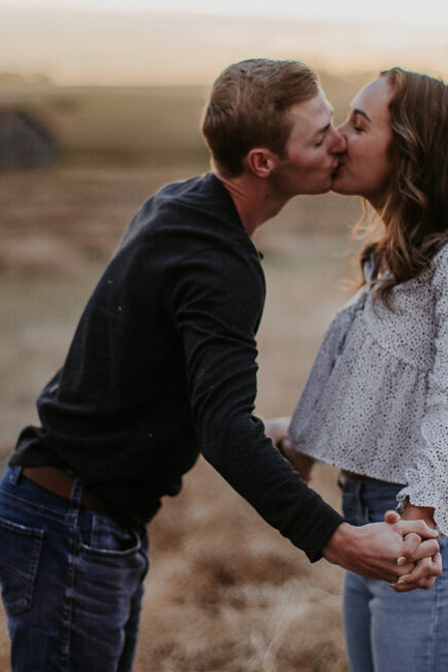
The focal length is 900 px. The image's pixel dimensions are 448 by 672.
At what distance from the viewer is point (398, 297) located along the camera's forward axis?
2226 millimetres

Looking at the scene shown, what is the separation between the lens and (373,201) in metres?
2.44

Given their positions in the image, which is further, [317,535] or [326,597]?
[326,597]

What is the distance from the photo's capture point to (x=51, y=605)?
225 cm

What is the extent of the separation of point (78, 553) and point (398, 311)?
0.99 meters

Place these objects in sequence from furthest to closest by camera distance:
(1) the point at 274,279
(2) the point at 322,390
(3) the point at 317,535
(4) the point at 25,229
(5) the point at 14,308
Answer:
(4) the point at 25,229
(1) the point at 274,279
(5) the point at 14,308
(2) the point at 322,390
(3) the point at 317,535

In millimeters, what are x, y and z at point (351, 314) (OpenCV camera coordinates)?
(339, -57, 2390)

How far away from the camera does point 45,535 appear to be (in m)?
2.25

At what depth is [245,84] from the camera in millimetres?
2179

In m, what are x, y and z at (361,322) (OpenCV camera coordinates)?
(0.35, -0.04, 2.31)

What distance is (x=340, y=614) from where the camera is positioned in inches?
173

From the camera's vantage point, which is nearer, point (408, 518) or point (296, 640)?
point (408, 518)

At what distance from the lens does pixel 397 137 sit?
2.24 metres

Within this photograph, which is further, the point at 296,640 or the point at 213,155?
the point at 296,640

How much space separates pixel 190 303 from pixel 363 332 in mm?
519

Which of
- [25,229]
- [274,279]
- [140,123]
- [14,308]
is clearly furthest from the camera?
[140,123]

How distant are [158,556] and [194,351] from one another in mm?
3266

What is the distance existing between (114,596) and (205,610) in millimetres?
2302

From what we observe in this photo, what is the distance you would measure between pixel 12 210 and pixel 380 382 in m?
22.6

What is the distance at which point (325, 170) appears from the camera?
2.27m

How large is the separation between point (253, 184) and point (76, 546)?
0.99m

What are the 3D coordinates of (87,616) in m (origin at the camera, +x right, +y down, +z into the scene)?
(-0.34, 0.69, 2.27)

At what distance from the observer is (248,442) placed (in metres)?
1.94
